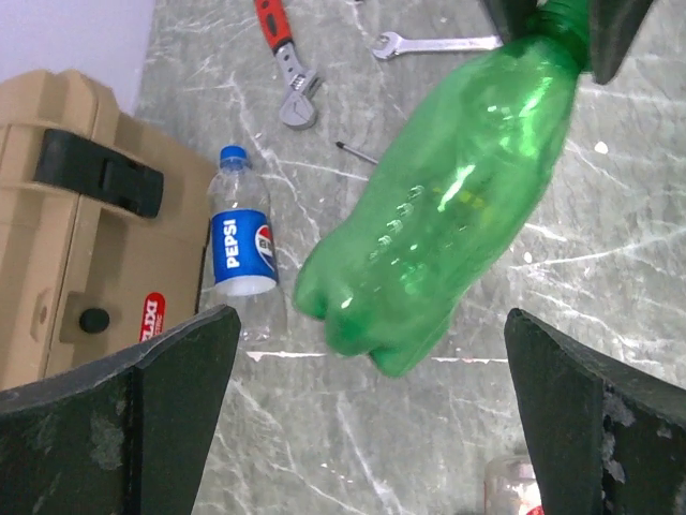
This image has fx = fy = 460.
Query: A person faces the camera. To push the translucent green plastic bottle seen at column 461, row 177 toward the blue cap seen at column 234, row 150, which way should they slide it, their right or left?
Result: Right.
Query: If the blue cap seen at column 234, row 150 tows the translucent green plastic bottle seen at column 461, row 177 behind it, which way is the pair heading in the image, right or left?
Result: Left.
